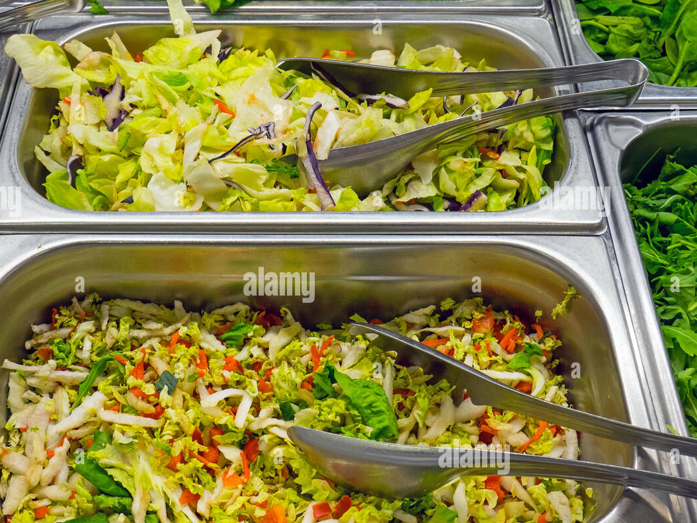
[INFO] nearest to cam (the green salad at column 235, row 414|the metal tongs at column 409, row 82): the green salad
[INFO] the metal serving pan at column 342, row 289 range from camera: 40.8 centimeters
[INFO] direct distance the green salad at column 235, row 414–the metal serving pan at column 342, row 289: 8.7 centimeters
